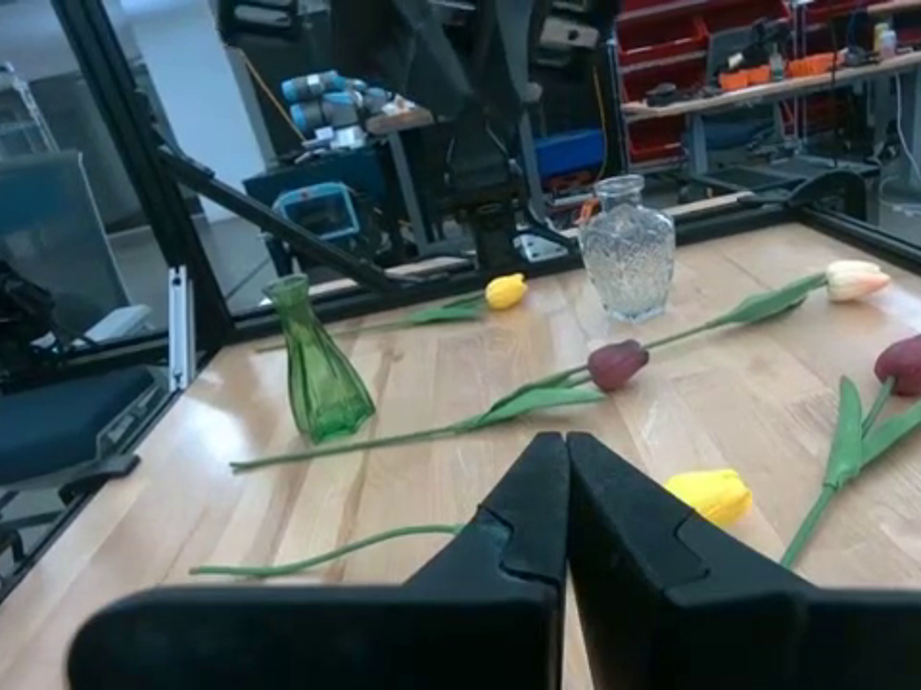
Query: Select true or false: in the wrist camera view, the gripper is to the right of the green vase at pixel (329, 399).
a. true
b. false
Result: a
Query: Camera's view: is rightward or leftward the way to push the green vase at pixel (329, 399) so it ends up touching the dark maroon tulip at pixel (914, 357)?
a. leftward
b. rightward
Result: b
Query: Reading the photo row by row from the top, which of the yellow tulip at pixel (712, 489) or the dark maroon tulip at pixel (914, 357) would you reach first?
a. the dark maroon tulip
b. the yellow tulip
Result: a
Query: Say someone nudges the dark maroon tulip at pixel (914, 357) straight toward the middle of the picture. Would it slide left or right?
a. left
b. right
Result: a
